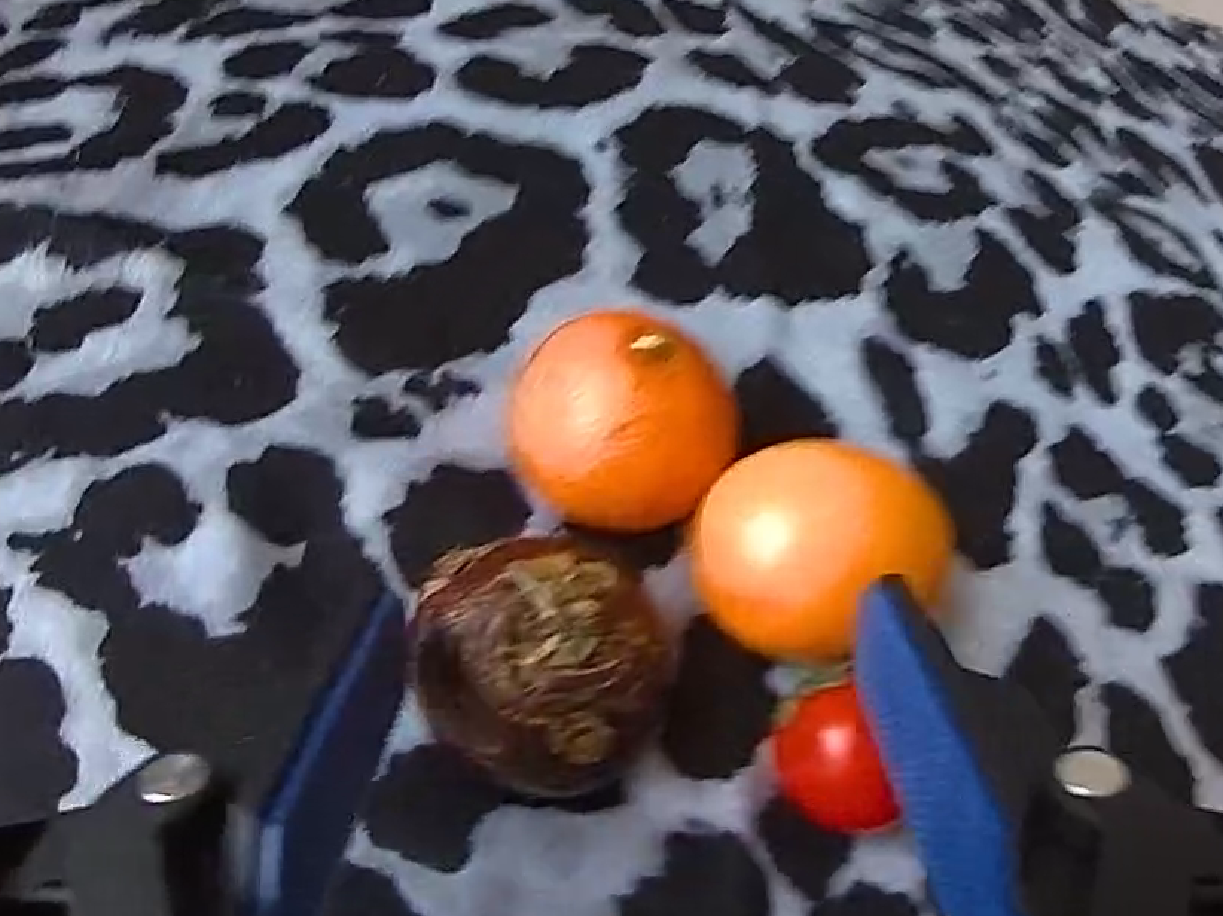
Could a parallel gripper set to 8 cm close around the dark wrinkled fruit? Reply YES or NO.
YES.
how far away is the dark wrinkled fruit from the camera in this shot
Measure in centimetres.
12.4 cm.
